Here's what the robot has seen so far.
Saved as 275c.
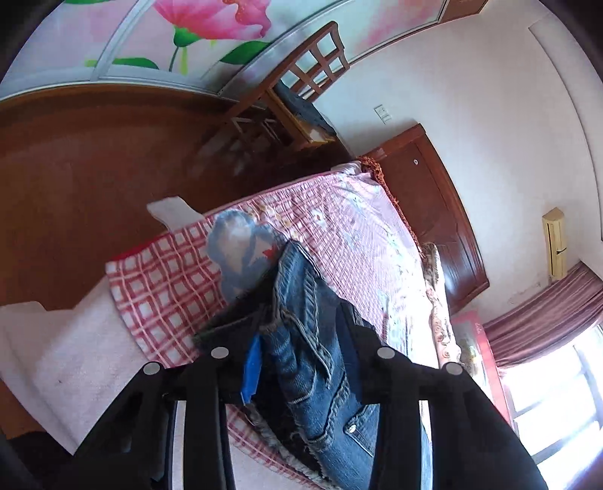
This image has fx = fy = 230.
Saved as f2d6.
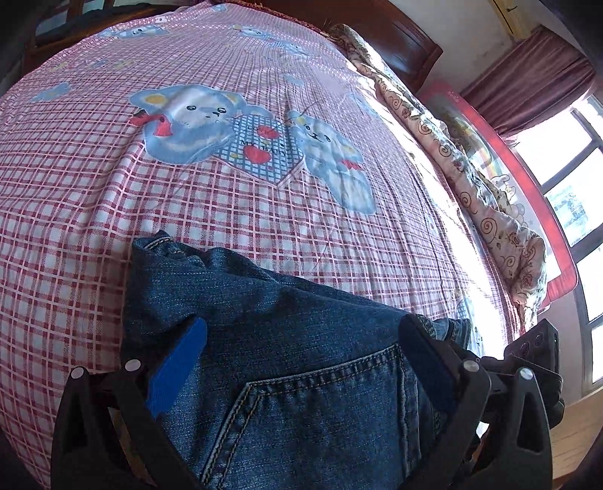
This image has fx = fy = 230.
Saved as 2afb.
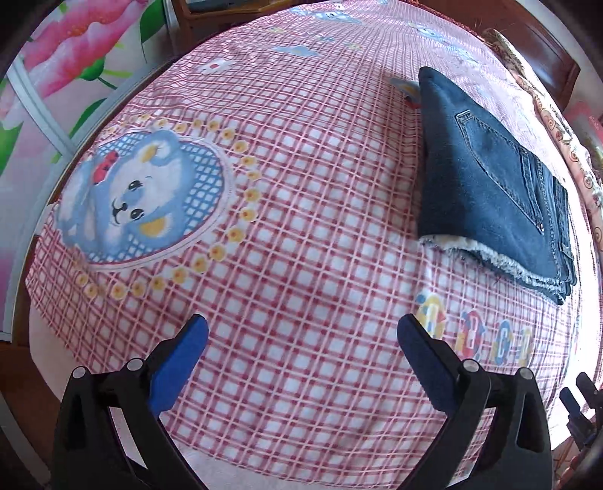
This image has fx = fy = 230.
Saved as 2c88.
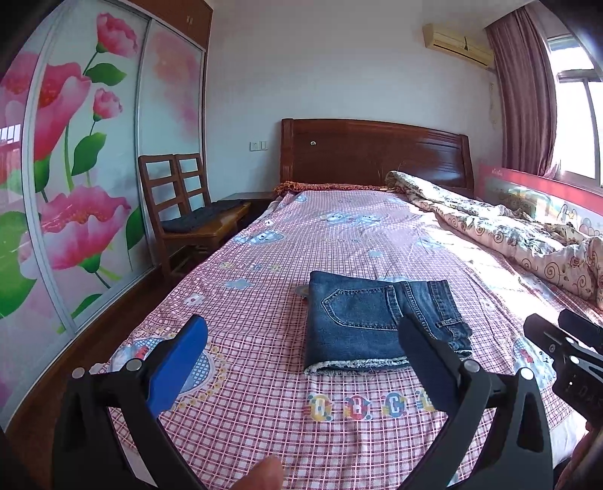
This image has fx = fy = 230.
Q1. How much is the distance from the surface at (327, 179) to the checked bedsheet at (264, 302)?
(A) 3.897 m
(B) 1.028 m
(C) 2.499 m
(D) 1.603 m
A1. D

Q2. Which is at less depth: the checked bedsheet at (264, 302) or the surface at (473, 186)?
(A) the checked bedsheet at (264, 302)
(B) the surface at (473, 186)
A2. A

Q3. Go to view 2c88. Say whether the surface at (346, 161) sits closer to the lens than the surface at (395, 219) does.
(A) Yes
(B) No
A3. B

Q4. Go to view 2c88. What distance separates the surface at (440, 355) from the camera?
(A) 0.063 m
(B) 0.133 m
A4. A

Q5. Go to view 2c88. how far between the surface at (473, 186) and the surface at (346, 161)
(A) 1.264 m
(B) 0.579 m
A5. A

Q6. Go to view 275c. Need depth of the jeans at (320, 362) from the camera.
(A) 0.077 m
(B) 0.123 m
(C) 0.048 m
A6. B

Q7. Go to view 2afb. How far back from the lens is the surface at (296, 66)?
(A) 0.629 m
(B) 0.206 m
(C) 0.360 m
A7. B

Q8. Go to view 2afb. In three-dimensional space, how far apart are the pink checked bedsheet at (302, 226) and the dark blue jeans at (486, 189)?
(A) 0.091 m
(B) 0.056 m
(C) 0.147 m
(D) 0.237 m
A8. C

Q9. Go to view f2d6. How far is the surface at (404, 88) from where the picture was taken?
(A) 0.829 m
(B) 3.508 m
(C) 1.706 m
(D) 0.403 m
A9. A

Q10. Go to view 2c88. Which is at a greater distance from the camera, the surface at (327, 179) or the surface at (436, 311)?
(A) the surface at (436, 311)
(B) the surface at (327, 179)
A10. B

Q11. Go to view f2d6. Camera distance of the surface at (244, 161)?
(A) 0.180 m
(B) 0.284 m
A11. A

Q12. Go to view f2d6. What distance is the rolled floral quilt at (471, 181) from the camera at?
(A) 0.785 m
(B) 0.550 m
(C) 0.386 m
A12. B

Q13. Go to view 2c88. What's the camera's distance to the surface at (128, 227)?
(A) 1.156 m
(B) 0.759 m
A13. A

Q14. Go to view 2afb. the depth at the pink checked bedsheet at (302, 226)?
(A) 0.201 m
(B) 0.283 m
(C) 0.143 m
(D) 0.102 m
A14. C

